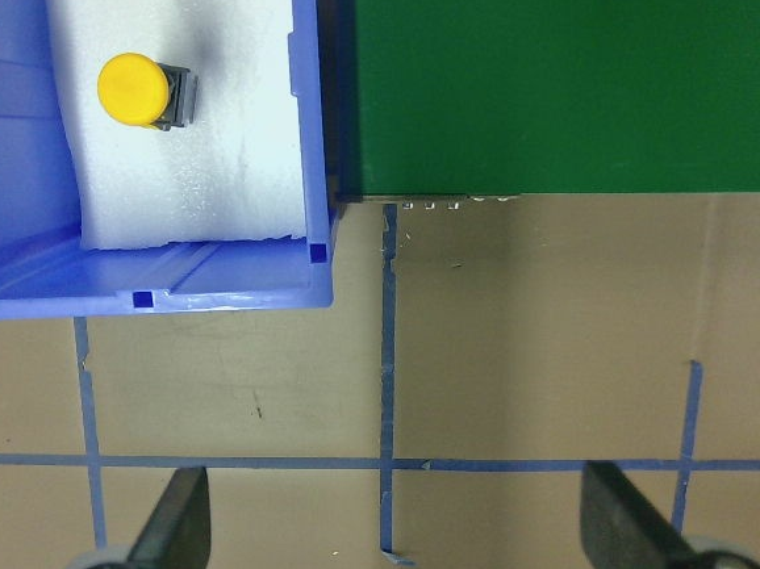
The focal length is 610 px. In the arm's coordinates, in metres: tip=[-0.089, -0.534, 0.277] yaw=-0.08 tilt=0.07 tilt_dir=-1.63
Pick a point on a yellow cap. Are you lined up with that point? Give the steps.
Yellow cap: pixel (133, 87)
Where the gripper would land: (361, 265)
Gap right in the image ≈ -0.120 m
Gap up in the image ≈ 0.120 m
Image right, in the arm's axes = (cos(yaw), sin(yaw)) = (cos(-0.08), sin(-0.08)) = (0.997, -0.080)
Image up, in the arm's axes = (-sin(yaw), cos(yaw)) = (0.080, 0.997)
Move = gap right × image right + gap up × image up = -0.120 × (0.997, -0.080) + 0.120 × (0.080, 0.997) = (-0.110, 0.129) m
Goal = tip + move = (-0.089, -0.534) + (-0.110, 0.129) = (-0.199, -0.405) m
Length of the move = √((-0.110)² + 0.129²) = 0.170 m
Lined up (within 0.02 m)? 0.170 ≥ 0.02, so no
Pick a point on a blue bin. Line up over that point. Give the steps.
Blue bin: pixel (4, 166)
Where the gripper would land: (361, 265)
Gap right in the image ≈ -0.197 m
Gap up in the image ≈ 0.081 m
Image right, in the arm's axes = (cos(yaw), sin(yaw)) = (cos(-0.08), sin(-0.08)) = (0.997, -0.080)
Image up, in the arm's axes = (-sin(yaw), cos(yaw)) = (0.080, 0.997)
Move = gap right × image right + gap up × image up = -0.197 × (0.997, -0.080) + 0.081 × (0.080, 0.997) = (-0.190, 0.097) m
Goal = tip + move = (-0.089, -0.534) + (-0.190, 0.097) = (-0.279, -0.437) m
Length of the move = √((-0.190)² + 0.097²) = 0.213 m
Lined up already (within 0.02 m)? 0.213 ≥ 0.02, so no
